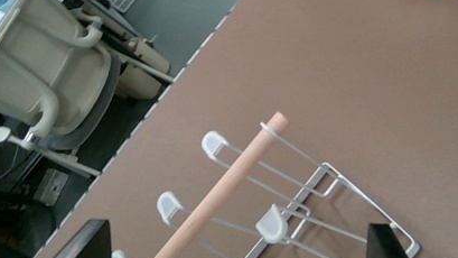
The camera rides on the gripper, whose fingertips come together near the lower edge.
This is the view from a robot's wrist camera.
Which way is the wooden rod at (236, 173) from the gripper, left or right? left
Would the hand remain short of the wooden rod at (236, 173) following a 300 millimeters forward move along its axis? nope
